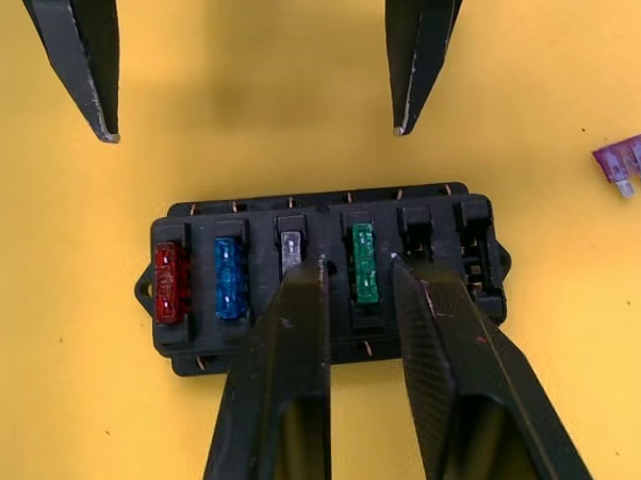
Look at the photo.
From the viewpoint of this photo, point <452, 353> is 6.4 centimeters away.
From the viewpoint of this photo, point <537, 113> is 14.3 centimeters away.
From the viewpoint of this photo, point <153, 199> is 13.3 centimeters away.
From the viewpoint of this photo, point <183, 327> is 10.0 centimeters away.
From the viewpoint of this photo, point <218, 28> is 14.6 centimeters away.
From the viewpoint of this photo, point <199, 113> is 13.9 centimeters away.
